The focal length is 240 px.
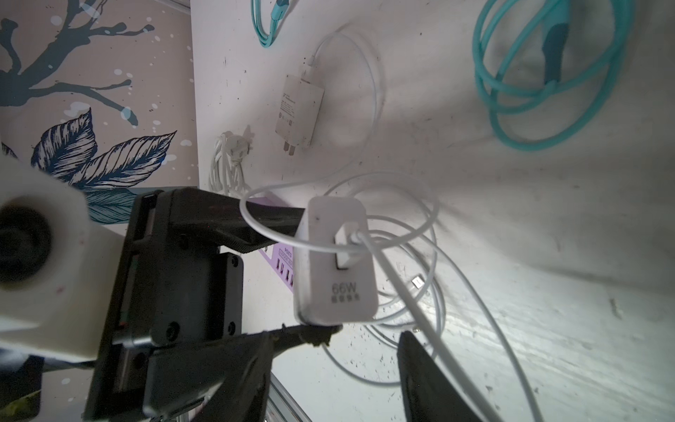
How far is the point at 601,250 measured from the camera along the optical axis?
109 mm

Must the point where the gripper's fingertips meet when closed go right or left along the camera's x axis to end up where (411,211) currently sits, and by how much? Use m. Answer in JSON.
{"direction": "right", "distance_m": 0.057}

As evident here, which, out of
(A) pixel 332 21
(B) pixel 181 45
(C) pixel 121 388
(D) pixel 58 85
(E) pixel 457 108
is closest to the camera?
(C) pixel 121 388

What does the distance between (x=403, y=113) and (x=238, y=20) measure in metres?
0.368

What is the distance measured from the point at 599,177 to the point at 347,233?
119 mm

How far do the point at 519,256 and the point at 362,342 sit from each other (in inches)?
6.03

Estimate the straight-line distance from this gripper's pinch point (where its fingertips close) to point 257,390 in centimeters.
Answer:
3.1

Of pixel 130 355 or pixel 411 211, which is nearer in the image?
pixel 130 355

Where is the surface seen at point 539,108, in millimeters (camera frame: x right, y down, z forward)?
(104, -48, 122)

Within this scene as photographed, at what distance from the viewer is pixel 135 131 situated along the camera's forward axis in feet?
1.937

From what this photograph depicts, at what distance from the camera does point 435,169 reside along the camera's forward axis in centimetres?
16.3

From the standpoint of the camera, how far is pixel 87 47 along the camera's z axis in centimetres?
52.5

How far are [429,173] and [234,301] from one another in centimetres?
15.5

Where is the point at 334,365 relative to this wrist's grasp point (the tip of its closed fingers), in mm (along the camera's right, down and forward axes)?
(-1, 110, 162)

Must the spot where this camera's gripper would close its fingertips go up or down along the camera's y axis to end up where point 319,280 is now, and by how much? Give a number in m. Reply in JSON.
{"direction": "up", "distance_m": 0.024}

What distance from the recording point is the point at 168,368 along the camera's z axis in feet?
0.312

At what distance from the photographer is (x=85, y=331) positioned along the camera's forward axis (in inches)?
3.80

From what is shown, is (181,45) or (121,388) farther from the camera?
(181,45)

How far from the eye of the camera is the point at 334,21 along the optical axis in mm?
227

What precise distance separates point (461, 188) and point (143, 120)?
74.9cm

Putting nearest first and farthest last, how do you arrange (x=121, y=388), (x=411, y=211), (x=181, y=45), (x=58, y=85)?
(x=121, y=388) → (x=411, y=211) → (x=58, y=85) → (x=181, y=45)

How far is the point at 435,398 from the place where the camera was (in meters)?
0.063

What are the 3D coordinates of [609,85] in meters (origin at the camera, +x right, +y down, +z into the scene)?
(0.117, -0.049, 0.102)

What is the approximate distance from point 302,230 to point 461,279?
0.114m

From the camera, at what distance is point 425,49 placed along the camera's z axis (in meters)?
0.163

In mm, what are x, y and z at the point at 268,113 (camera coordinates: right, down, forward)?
(-95, -123, 332)
